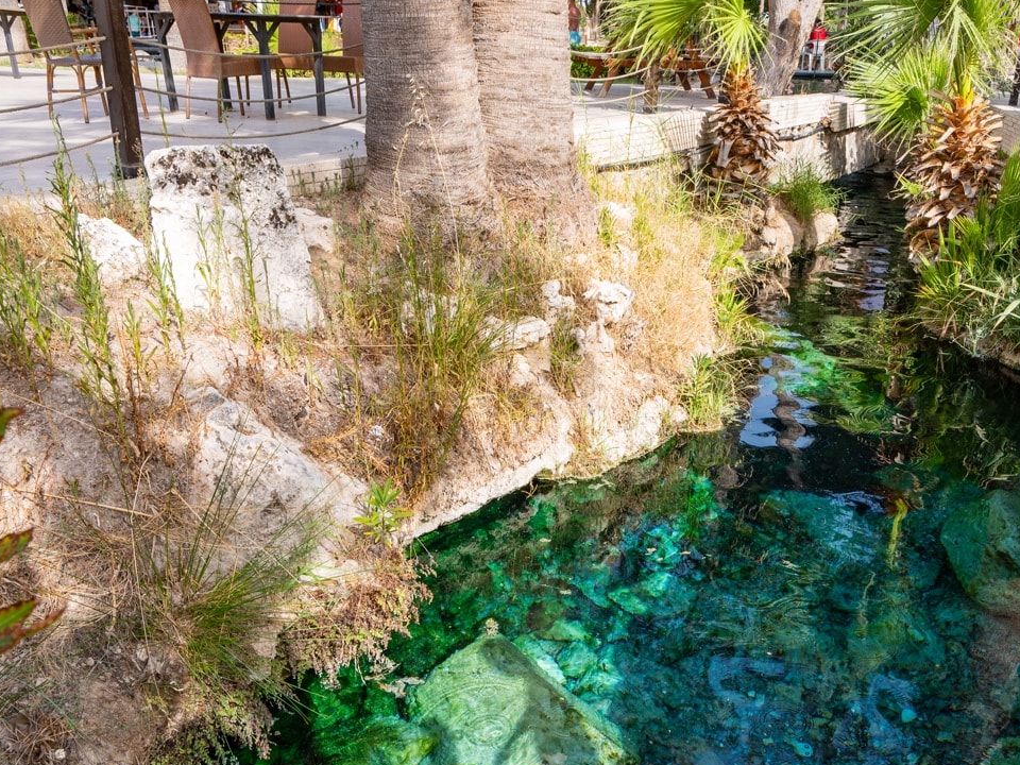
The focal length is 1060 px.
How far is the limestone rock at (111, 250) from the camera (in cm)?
455.9
